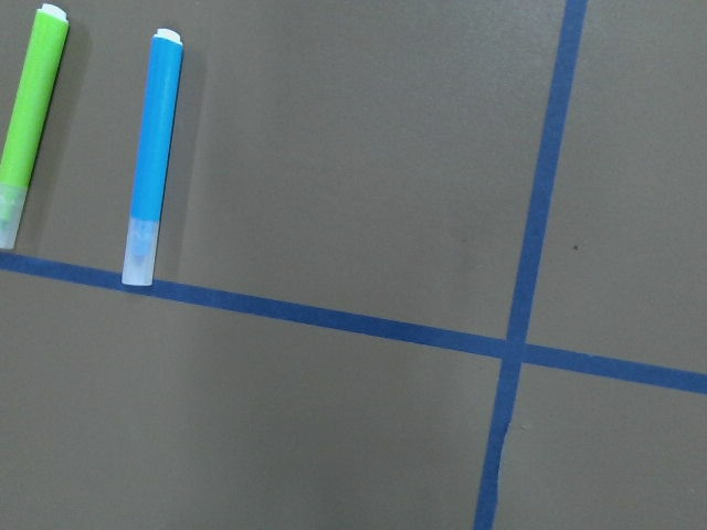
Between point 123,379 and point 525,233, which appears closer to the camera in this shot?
point 525,233

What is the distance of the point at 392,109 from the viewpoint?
26.4 cm

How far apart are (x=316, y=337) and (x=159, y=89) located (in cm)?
15.4

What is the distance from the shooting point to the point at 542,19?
0.254 meters

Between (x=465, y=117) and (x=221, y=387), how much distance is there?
194 millimetres

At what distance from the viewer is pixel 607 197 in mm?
254

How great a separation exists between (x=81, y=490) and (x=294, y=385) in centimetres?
14.1

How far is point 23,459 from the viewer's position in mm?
295

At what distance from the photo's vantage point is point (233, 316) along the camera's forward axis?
278 mm

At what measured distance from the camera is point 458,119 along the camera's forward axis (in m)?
0.260

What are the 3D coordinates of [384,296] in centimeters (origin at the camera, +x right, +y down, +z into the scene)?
(1.6, 1.8, 26.9)

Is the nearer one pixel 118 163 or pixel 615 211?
pixel 615 211

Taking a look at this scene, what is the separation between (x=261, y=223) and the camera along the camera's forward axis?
10.80 inches

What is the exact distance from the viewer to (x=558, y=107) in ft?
0.836

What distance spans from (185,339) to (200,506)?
9.4 cm

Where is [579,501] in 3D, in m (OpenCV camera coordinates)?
(0.116, 0.123, 0.262)

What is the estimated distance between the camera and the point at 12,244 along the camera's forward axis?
0.285 metres

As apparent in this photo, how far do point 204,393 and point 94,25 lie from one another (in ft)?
0.695

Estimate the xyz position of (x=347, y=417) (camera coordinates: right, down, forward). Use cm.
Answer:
(-0.3, 8.3, 27.4)

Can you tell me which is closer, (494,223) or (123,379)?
(494,223)
